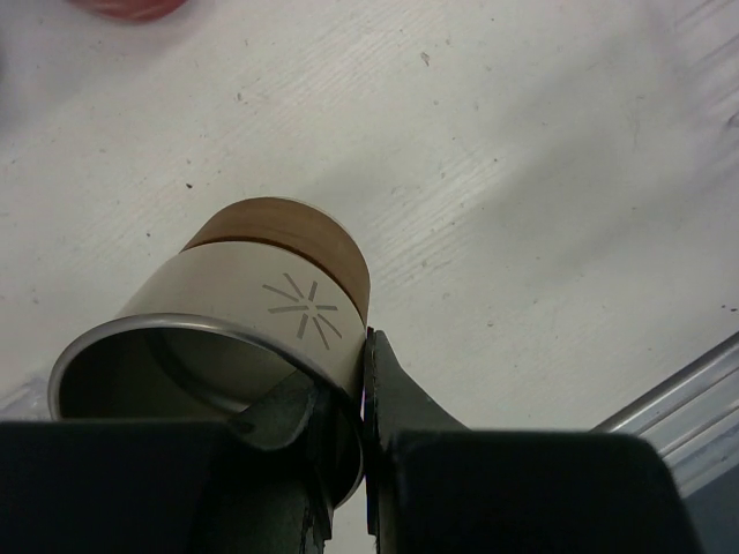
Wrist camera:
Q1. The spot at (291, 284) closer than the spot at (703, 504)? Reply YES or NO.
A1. YES

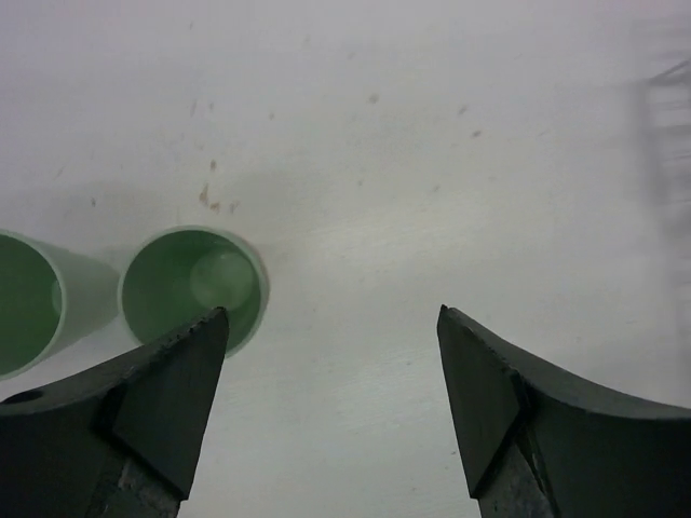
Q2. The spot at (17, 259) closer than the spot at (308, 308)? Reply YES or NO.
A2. YES

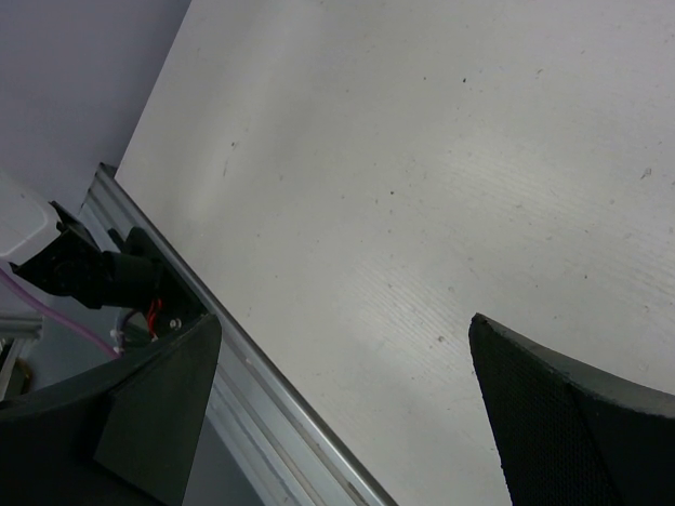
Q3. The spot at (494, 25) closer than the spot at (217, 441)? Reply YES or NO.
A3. YES

